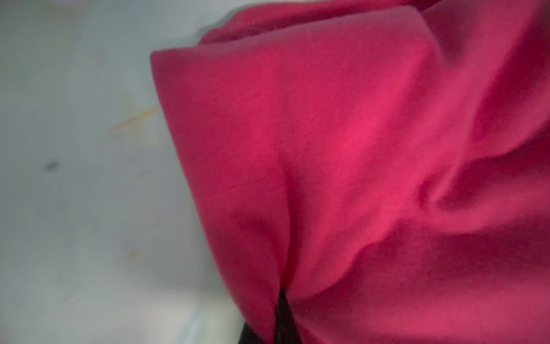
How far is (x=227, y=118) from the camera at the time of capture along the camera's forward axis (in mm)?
88

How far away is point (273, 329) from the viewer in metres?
0.070

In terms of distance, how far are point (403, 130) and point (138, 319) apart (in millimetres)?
167

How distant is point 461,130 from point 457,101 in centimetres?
1.0

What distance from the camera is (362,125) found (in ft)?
0.237

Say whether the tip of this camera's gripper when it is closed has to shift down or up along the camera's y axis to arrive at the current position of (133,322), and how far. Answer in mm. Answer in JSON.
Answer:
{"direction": "down", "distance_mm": 26}

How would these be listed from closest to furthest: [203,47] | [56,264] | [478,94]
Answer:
[478,94] → [203,47] → [56,264]

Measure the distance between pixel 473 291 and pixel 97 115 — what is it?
0.199 m

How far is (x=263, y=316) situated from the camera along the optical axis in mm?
73

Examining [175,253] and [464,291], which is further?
[175,253]

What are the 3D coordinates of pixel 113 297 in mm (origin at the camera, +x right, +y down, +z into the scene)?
(-95, 63, 118)

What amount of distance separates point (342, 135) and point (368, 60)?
27 mm

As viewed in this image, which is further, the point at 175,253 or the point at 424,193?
the point at 175,253

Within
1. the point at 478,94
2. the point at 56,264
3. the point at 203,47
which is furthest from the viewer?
the point at 56,264

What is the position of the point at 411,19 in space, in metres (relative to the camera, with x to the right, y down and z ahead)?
(0.053, -0.057, 0.071)

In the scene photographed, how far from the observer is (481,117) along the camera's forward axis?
2.87 inches

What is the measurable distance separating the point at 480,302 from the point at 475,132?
60 mm

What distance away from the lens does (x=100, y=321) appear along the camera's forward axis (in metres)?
0.120

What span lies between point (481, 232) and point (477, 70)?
0.057 meters

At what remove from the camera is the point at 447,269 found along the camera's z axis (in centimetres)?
7.5

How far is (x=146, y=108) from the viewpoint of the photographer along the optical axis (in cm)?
11.0

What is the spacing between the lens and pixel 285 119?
77 mm

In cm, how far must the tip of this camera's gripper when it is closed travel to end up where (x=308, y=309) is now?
2.4

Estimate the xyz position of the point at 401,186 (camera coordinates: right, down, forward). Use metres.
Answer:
(0.052, 0.000, 0.075)

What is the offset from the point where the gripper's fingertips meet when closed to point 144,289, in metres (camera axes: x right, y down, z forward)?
(-0.074, 0.007, 0.022)

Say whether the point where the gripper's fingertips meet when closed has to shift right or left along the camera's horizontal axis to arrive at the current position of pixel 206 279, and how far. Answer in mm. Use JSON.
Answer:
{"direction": "left", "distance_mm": 35}

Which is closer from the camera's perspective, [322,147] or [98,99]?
[322,147]
